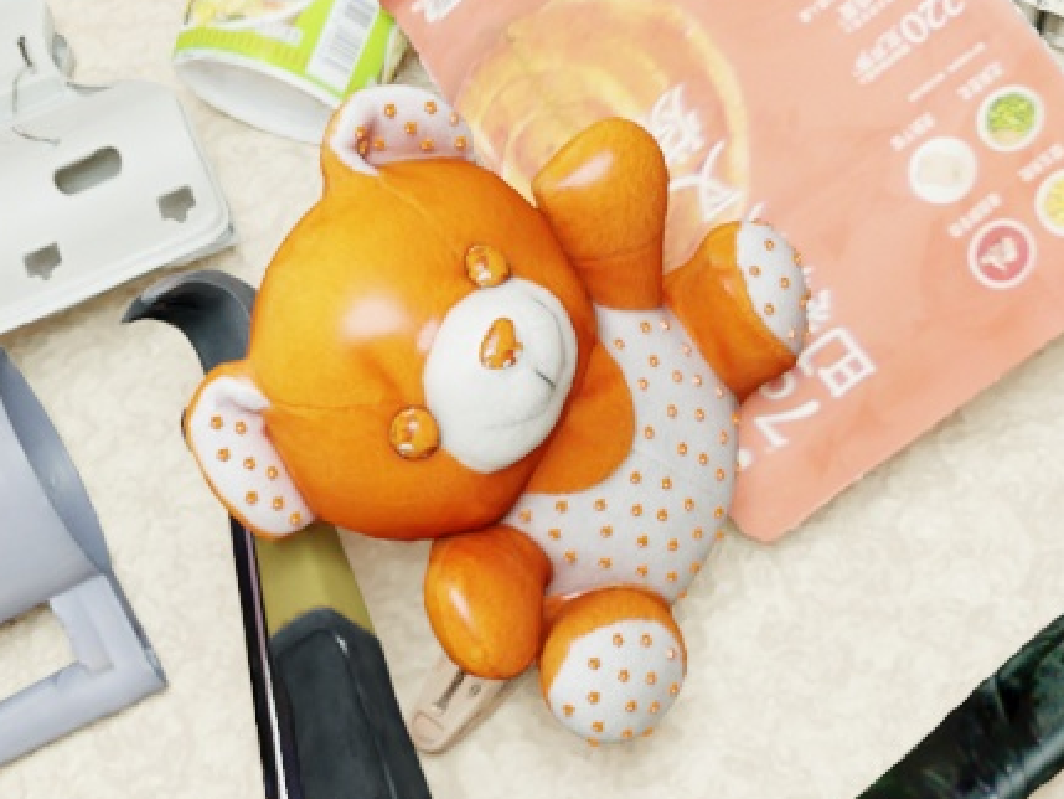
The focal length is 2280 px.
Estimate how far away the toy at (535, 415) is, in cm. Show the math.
Endpoints: (659, 145), (427, 611)
Real size ≈ 14.5 cm
Size in pixels = √((659 − 427)² + (611 − 145)²) = 521 px
Distance = focal length × real size ÷ size in pixels = 2280 × 14.5 ÷ 521 = 63.5 cm
